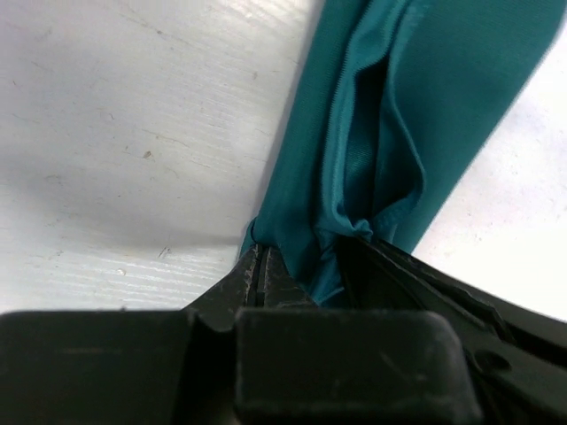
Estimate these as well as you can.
> Sideways, where's the plain teal soft-cloth napkin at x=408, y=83 compared to the fingertips (cm)?
5.3 cm to the right.
> Quick check: fingertips to the plain teal soft-cloth napkin, along the approach axis, how far (cm)?
3.4 cm.
